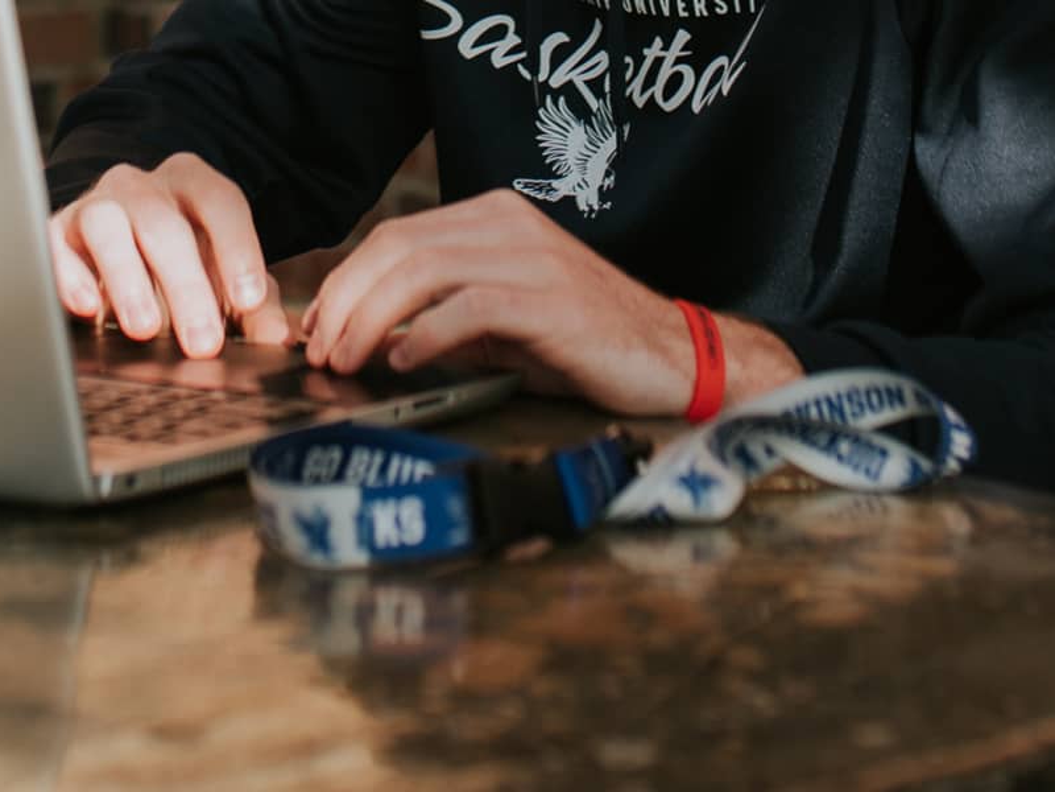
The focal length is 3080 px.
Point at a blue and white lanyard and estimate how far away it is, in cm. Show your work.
Position in the image: (594, 478)
Edges: (264, 516), (967, 428)
Span in the image = √((967 - 264)² + (516 - 428)²) = 708 px
Real span ≈ 27.0 cm
Depth = focal length · real span / span in the image = 3080 · 27.0 / 708 = 117.5 cm
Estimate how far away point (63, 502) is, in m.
1.199
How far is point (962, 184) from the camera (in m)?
1.680
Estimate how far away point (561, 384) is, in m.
1.421
